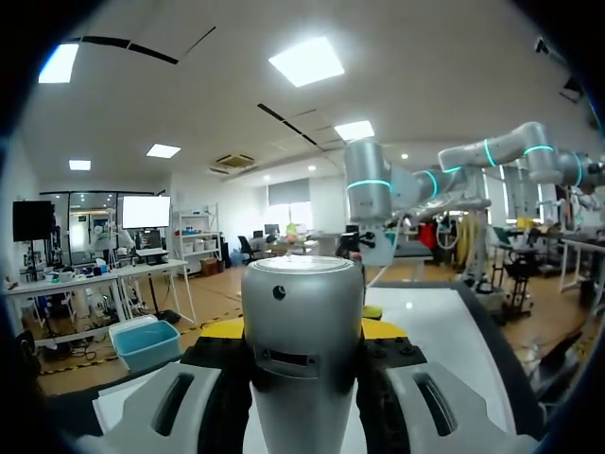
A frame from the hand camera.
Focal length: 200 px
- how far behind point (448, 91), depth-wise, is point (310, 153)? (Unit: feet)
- 8.6 ft farther.
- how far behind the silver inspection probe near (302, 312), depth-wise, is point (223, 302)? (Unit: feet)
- 8.3 ft farther.
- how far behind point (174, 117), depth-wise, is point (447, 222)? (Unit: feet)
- 5.7 ft farther.
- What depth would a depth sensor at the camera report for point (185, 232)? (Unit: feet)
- It's roughly 13.1 ft from the lens.
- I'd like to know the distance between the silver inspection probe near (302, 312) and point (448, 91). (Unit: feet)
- Estimated: 9.8 ft.
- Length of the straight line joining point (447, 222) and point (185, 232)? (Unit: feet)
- Around 19.5 ft, point to point.
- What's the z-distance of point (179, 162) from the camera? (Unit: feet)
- Point (179, 162) sits about 11.6 ft away.
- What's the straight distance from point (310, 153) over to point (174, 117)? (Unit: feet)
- It's about 9.6 ft.
